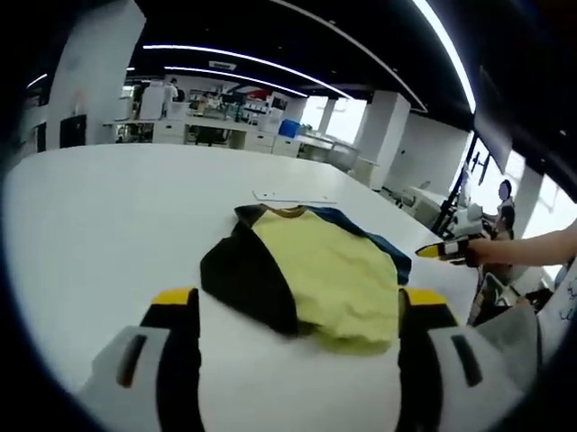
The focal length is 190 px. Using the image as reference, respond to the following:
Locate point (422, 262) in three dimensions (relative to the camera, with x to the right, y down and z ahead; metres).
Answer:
(0.368, 0.151, 0.457)

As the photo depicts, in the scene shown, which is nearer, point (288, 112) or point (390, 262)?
point (390, 262)

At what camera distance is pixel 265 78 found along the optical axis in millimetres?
5537

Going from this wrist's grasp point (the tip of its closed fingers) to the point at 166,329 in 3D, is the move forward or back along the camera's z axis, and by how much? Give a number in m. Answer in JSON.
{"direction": "back", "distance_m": 0.069}

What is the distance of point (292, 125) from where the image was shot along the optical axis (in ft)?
8.559

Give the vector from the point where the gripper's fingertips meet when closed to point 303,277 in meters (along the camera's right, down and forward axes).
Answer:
(0.012, 0.057, 0.170)

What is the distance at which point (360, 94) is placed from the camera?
197.25 inches

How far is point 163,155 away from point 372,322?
0.864 metres

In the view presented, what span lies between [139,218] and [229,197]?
0.242m

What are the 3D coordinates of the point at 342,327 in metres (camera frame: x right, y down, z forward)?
(0.057, 0.148, 0.205)

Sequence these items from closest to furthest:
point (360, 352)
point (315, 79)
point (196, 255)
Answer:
point (360, 352) < point (196, 255) < point (315, 79)

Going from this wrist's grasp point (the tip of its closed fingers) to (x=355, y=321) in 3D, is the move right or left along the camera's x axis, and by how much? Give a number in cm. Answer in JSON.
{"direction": "right", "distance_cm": 8.3}

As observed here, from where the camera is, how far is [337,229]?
48.2 cm

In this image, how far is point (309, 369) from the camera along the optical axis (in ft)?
0.531

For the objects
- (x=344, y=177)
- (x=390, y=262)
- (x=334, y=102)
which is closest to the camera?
(x=390, y=262)

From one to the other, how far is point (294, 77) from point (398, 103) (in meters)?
3.810

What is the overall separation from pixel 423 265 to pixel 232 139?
2.967 meters

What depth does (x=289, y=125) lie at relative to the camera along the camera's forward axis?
2.602 meters

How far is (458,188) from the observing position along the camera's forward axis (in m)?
0.773

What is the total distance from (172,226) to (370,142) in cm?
476.2

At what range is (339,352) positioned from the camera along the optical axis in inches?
7.46

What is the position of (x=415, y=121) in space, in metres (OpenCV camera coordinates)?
(3.462, -2.624, 4.355)

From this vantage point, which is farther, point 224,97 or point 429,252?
point 224,97

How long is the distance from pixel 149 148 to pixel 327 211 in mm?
825

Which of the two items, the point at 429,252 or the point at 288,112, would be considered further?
the point at 288,112

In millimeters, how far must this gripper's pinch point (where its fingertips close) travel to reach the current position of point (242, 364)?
129

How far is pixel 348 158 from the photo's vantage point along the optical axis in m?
2.834
